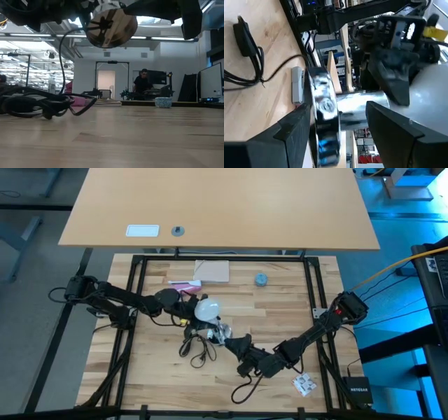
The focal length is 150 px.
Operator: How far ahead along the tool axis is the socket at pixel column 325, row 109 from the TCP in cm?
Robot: 1.4 cm
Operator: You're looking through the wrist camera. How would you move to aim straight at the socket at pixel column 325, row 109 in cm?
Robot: 0.8 cm left, then 0.9 cm down
